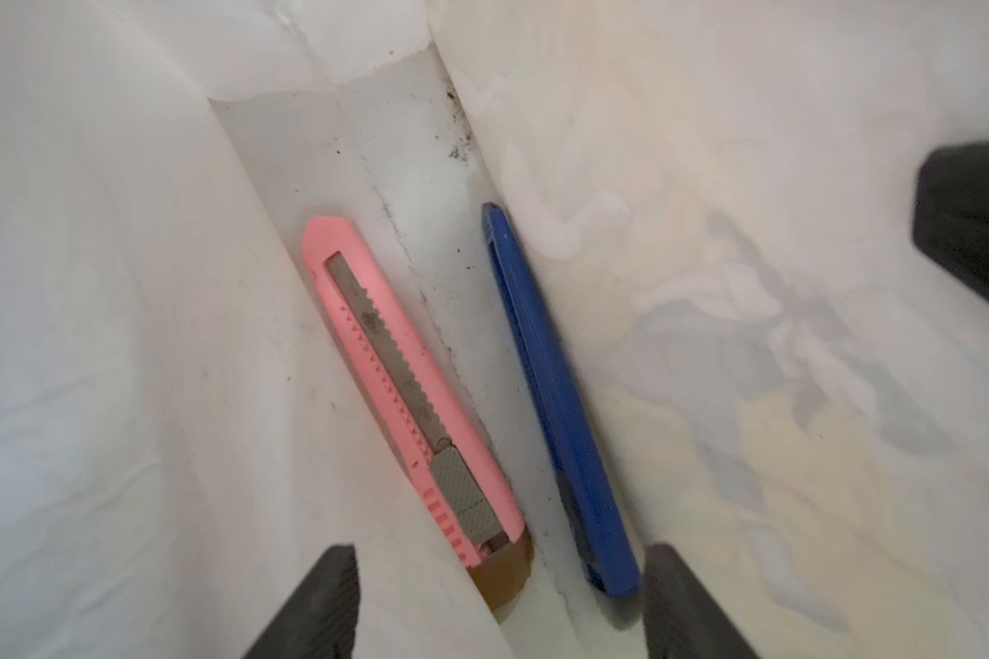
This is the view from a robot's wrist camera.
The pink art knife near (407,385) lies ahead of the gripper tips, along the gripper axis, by 0.11 meters.
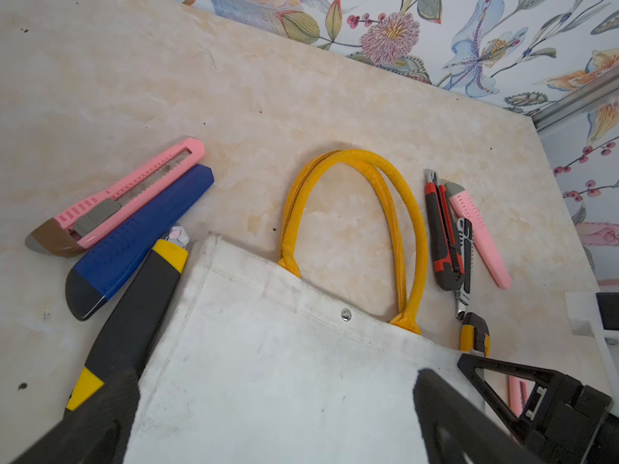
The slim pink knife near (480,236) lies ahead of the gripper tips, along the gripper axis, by 0.29 meters.
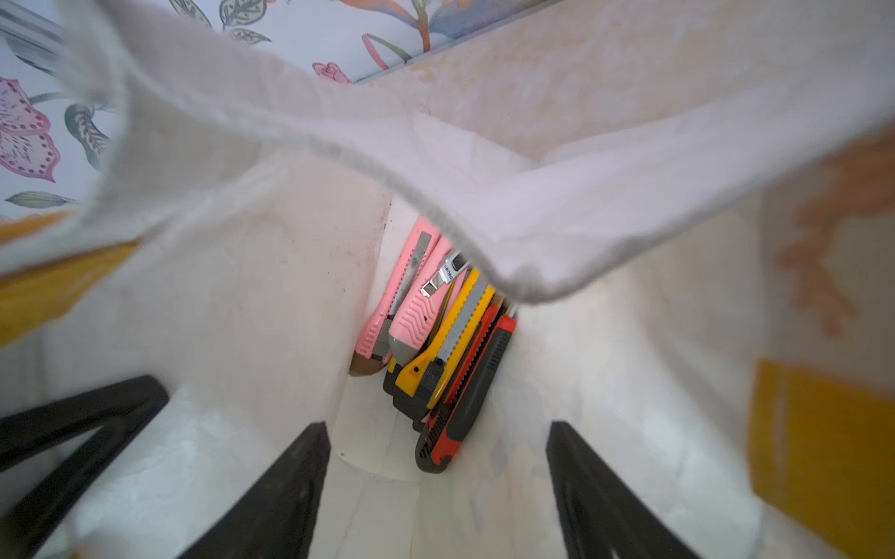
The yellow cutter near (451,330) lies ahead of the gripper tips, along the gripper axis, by 0.14 meters.
